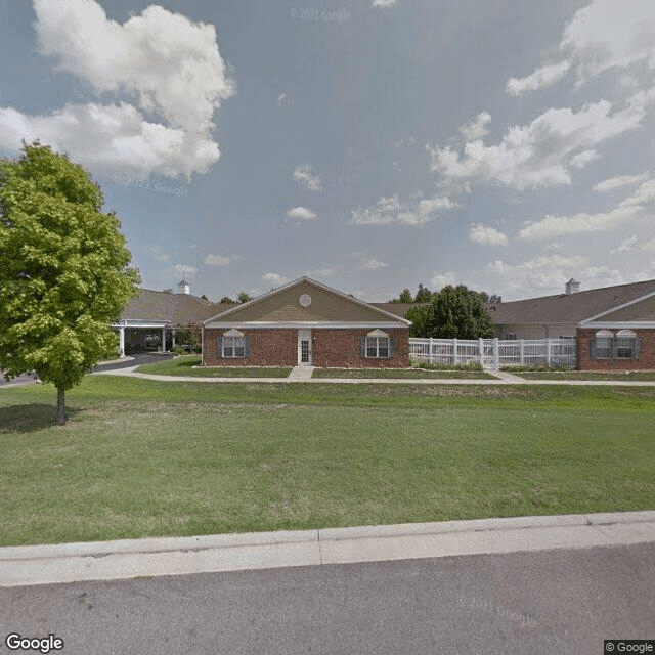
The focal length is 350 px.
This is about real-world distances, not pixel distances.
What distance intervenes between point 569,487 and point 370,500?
9.13 feet

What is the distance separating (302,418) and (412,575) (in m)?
5.78

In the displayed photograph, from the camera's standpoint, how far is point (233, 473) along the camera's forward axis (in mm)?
5219

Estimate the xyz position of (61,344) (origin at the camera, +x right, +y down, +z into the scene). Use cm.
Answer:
(-539, 34, 704)

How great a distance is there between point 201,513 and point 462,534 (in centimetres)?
296

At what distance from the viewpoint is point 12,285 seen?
22.6ft

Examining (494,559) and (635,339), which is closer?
(494,559)

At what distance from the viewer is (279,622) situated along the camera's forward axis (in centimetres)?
264

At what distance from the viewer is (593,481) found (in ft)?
16.1

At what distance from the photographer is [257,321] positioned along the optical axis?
21109 mm

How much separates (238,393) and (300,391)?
2306 millimetres

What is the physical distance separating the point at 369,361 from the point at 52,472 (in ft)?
54.9

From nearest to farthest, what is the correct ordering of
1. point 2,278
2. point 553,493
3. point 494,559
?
point 494,559, point 553,493, point 2,278

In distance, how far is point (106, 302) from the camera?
7.63 m

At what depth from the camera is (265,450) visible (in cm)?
621

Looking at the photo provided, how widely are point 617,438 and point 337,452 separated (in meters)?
5.65

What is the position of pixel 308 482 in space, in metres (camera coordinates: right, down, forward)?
(-0.27, 2.19, 4.91)

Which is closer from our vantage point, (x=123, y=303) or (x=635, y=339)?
(x=123, y=303)

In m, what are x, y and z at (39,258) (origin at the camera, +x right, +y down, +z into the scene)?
(-5.64, -1.35, 6.79)

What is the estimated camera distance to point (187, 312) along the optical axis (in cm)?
3484

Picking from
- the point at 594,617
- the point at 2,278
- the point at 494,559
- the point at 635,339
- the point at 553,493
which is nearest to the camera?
the point at 594,617

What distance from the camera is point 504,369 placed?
19.7m

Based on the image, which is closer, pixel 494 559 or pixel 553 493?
pixel 494 559
